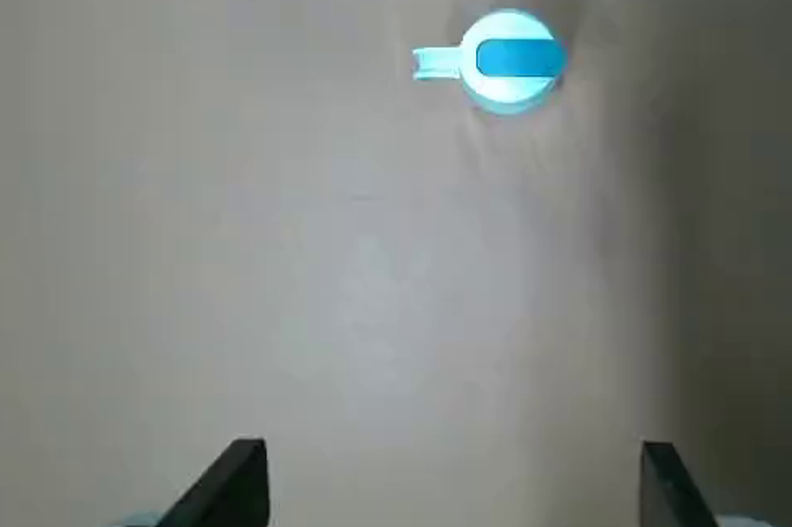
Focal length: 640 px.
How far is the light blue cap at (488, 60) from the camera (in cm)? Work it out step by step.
True span ≈ 5.6 cm
Opposite edges: (473, 97), (509, 11)
Apparent span = √((509 − 473)² + (97 − 11)²) = 93 px
Distance = focal length × true span ÷ apparent span = 640 × 5.6 ÷ 93 = 38.5 cm
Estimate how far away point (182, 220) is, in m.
0.607
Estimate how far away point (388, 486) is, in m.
0.659
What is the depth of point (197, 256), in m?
0.614
